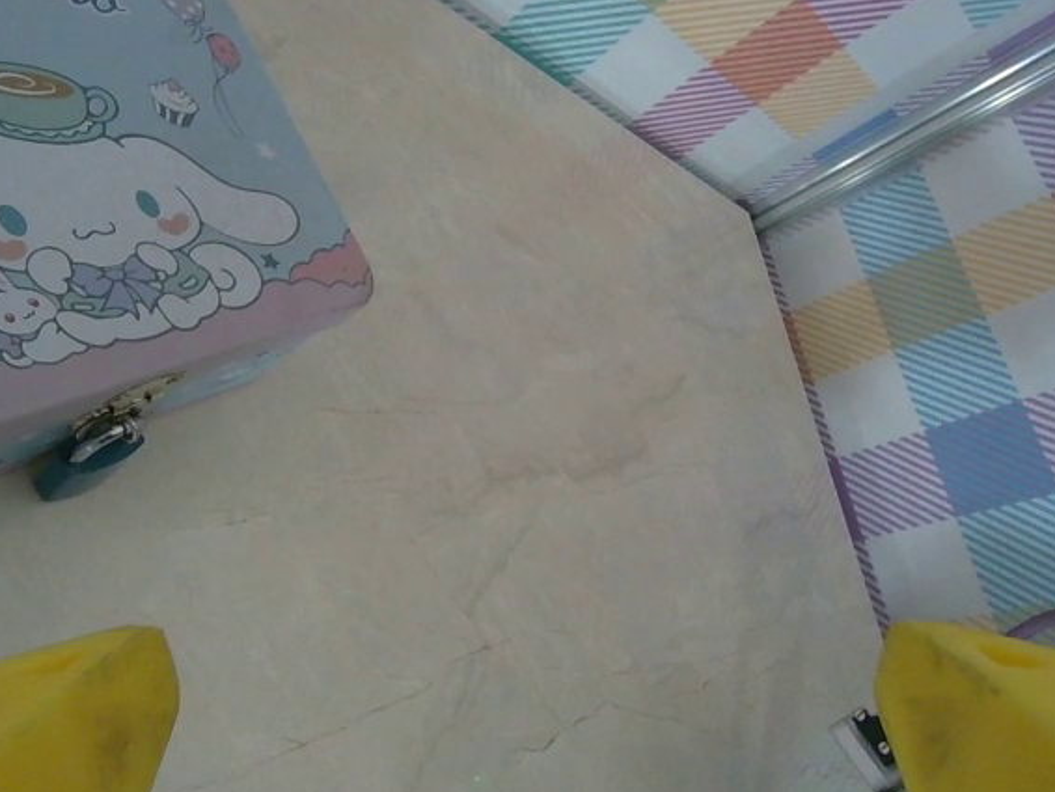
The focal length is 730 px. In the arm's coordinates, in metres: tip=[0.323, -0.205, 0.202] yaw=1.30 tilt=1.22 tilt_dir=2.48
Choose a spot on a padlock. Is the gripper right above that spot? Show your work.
Padlock: pixel (92, 457)
Going straight down, the gripper lands at: (41, 780)
Error right in the image ≈ -0.023 m (measured parallel to the ground, though from here the point appears right of the landing spot)
Error up in the image ≈ 0.078 m
Image right, in the arm's axes = (cos(yaw), sin(yaw)) = (cos(1.30), sin(1.30)) = (0.267, 0.964)
Image up, in the arm's axes = (-sin(yaw), cos(yaw)) = (-0.964, 0.267)
Move = error right * image right + error up * image up = -0.023 * (0.267, 0.964) + 0.078 * (-0.964, 0.267) = (-0.081, -0.001) m
Goal = tip + move = (0.323, -0.205) + (-0.081, -0.001) = (0.242, -0.206) m
Distance to move = sqrt((-0.081)^2 + (-0.001)^2) = 0.081 m
Lined up (within 0.02 m)? 0.081 >= 0.02, so no
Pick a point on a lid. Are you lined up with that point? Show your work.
Lid: pixel (138, 220)
Going straight down, the gripper lands at: (41, 780)
Error right in the image ≈ -0.043 m (measured parallel to the ground, though from here the point appears right of the landing spot)
Error up in the image ≈ 0.124 m
Image right, in the arm's axes = (cos(yaw), sin(yaw)) = (cos(1.30), sin(1.30)) = (0.267, 0.964)
Image up, in the arm's axes = (-sin(yaw), cos(yaw)) = (-0.964, 0.267)
Move = error right * image right + error up * image up = -0.043 * (0.267, 0.964) + 0.124 * (-0.964, 0.267) = (-0.131, -0.008) m
Goal = tip + move = (0.323, -0.205) + (-0.131, -0.008) = (0.192, -0.213) m
Distance to move = sqrt((-0.131)^2 + (-0.008)^2) = 0.131 m
Lined up (within 0.02 m)? 0.131 >= 0.02, so no
